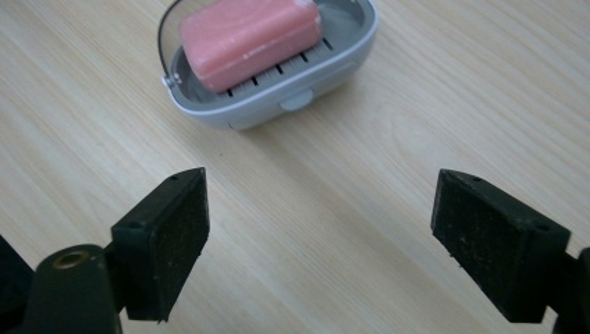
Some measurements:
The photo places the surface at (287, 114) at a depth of 220 millimeters.
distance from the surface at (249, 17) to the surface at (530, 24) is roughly 203 millimeters
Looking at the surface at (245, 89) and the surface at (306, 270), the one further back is the surface at (306, 270).
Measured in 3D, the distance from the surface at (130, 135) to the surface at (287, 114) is 120 millimeters.
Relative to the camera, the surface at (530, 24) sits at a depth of 216 millimeters.
